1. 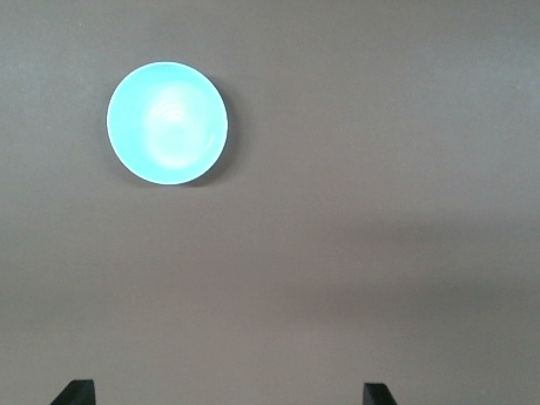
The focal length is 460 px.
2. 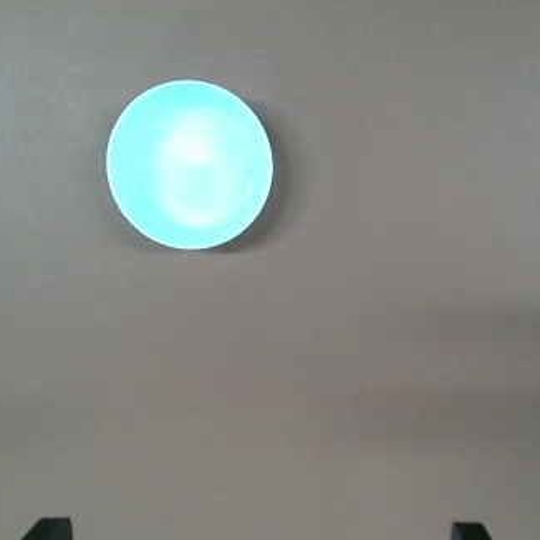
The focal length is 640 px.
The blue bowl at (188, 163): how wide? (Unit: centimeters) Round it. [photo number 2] 12 cm
